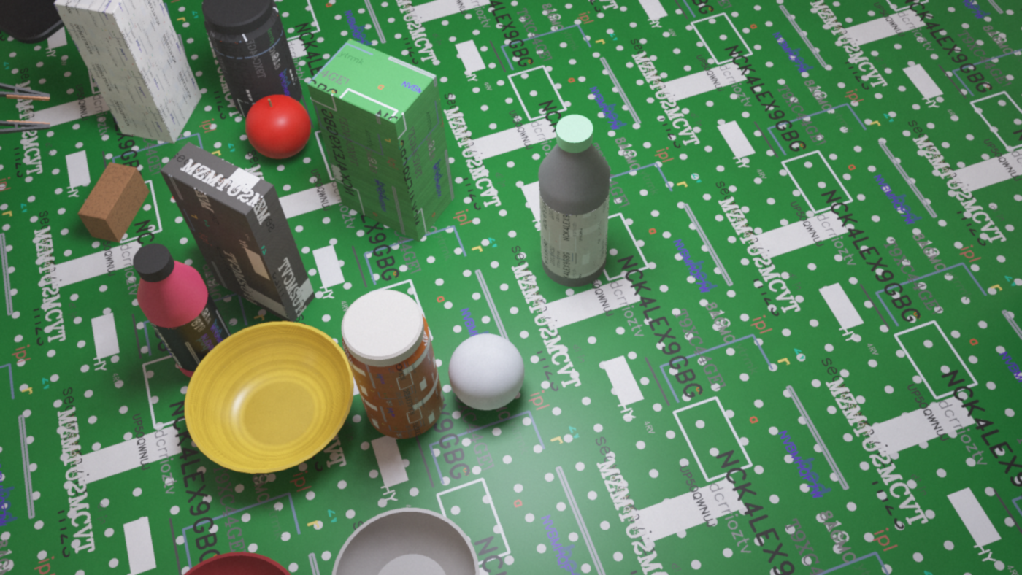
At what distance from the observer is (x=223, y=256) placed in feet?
3.163

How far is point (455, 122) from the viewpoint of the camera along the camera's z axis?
1.135 metres

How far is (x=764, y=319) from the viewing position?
3.226ft

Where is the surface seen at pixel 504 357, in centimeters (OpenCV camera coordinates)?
(-0.5, 5.9, 90.4)

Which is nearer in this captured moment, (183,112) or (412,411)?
(412,411)

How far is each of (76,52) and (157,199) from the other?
0.844 feet

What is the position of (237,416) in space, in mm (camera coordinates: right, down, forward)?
(-245, 115, 949)

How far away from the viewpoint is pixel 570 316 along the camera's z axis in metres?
0.995

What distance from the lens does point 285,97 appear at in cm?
109.0

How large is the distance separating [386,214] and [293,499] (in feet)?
0.964

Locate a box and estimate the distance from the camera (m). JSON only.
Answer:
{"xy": [134, 63], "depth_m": 1.037}

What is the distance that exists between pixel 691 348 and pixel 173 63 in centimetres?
60.5

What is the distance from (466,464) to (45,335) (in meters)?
0.430

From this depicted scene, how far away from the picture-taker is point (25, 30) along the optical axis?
4.035 ft

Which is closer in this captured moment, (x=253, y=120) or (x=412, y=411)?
(x=412, y=411)

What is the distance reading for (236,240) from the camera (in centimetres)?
91.5

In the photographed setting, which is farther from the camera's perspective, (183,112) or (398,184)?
(183,112)

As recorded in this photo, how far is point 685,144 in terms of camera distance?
110.3 centimetres
